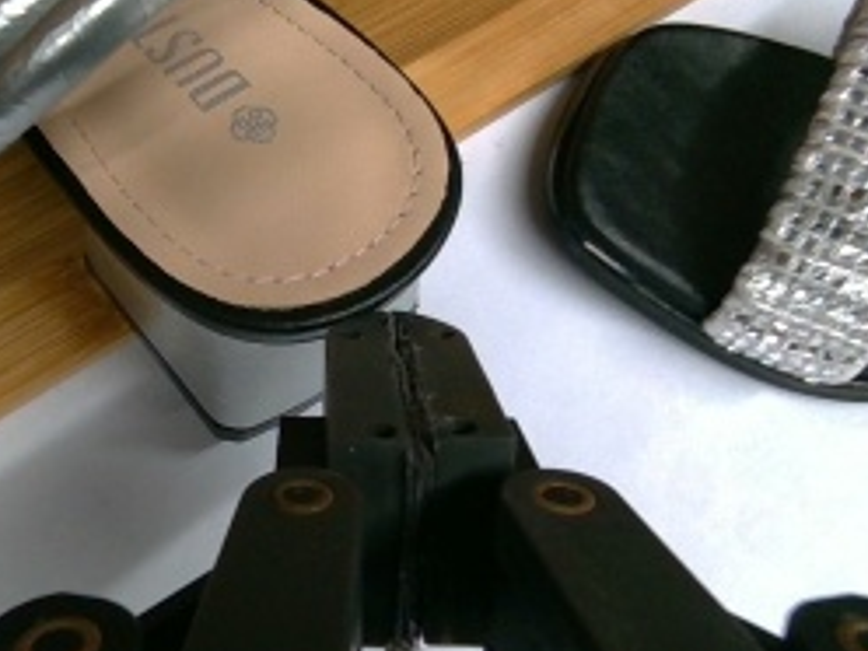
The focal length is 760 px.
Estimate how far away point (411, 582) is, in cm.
8.2
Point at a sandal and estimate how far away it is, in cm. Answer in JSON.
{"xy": [754, 208], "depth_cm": 17.0}
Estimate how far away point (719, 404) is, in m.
0.176
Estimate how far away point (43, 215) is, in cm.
16.2
